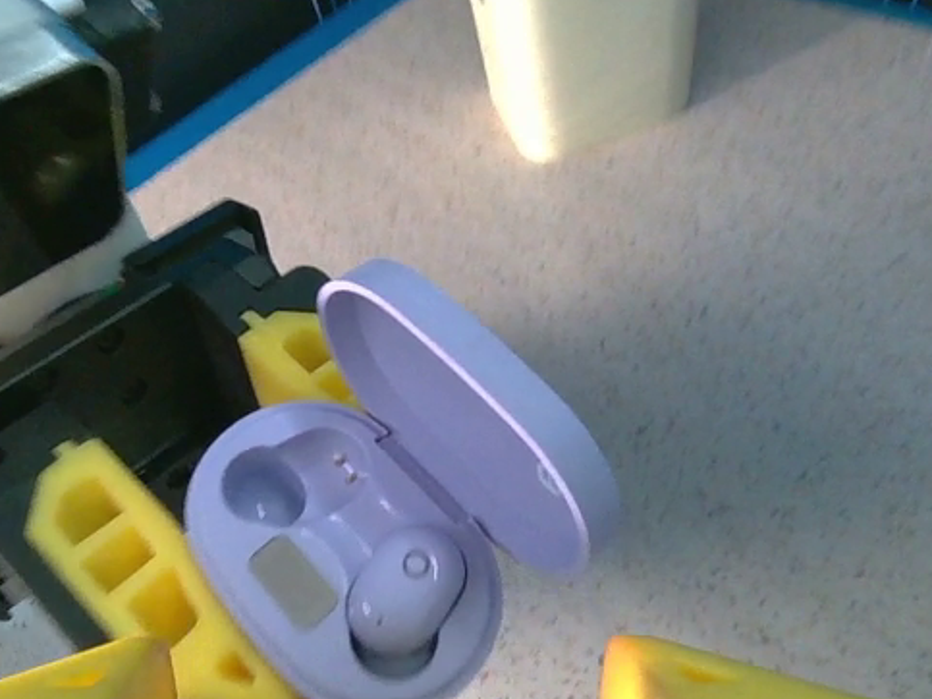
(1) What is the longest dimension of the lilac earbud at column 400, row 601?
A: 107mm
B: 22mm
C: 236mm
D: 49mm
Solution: B: 22mm
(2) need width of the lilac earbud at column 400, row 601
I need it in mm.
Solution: 15mm
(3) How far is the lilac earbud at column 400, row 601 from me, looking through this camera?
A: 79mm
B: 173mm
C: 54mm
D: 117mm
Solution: D: 117mm
